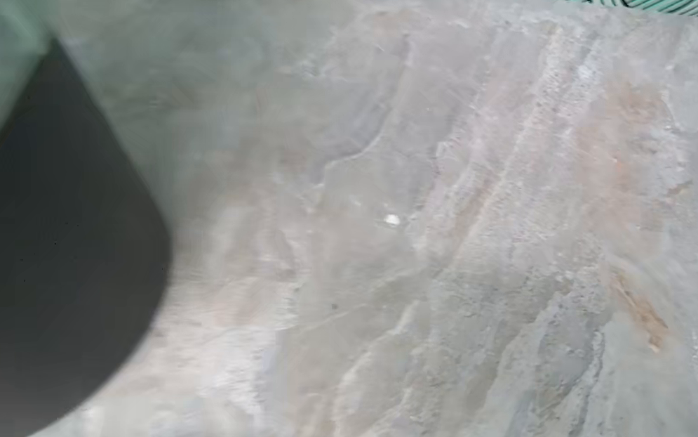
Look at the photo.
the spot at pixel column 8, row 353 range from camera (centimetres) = 21.8
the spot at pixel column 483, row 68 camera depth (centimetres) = 39.3
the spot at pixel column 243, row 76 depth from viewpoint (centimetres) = 39.1
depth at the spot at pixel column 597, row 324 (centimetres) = 27.4
